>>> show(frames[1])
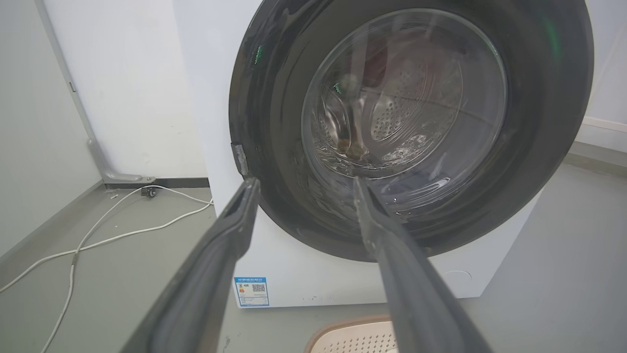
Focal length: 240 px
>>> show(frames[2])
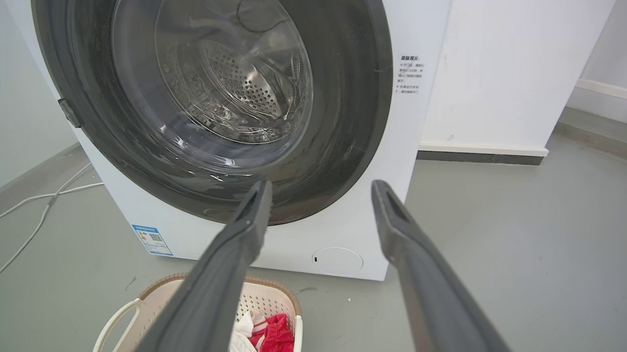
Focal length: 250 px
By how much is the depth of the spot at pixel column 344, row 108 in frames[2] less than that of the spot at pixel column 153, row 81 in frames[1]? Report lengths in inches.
21.9 inches
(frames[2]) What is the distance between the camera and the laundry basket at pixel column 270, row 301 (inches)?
19.7 inches
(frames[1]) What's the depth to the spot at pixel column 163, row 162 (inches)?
41.8 inches
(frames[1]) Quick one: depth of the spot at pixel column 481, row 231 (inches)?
16.4 inches
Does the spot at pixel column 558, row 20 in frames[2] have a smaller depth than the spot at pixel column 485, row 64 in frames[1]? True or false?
False
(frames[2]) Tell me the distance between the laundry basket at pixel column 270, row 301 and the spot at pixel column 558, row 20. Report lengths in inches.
43.0 inches
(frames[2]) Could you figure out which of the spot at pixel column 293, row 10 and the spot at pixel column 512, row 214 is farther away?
The spot at pixel column 512, row 214
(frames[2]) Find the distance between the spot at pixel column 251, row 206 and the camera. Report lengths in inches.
3.9 inches
